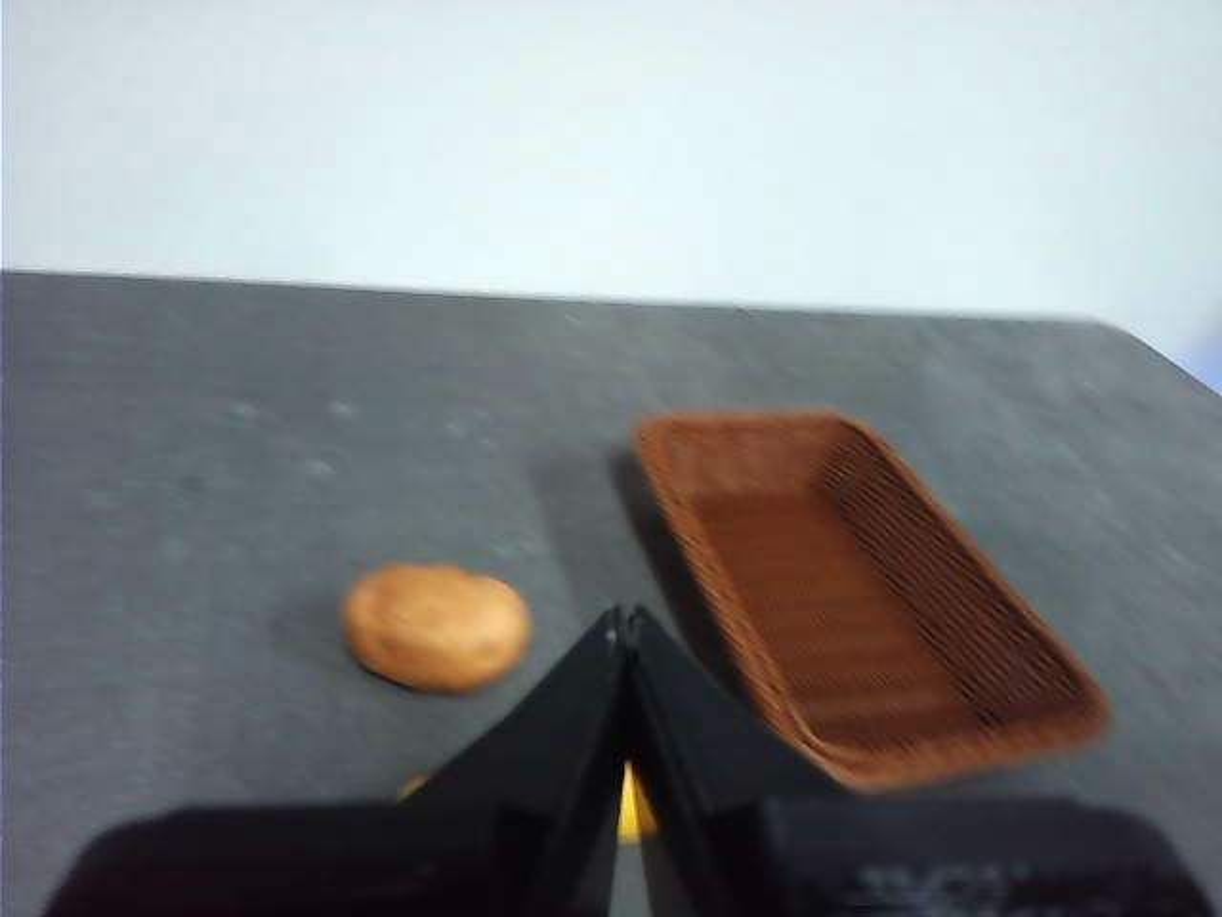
Input: i wonder if the potato is wider than 5 inches
Format: JSON
Output: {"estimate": false}
Input: length the potato please
Give it in inches. Round it. Format: JSON
Output: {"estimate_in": 4}
Input: What's the straight distance from the potato seen at x=434, y=625 over to the basket seen at x=860, y=593? Give it in inches. Round it. Format: JSON
Output: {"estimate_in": 12}
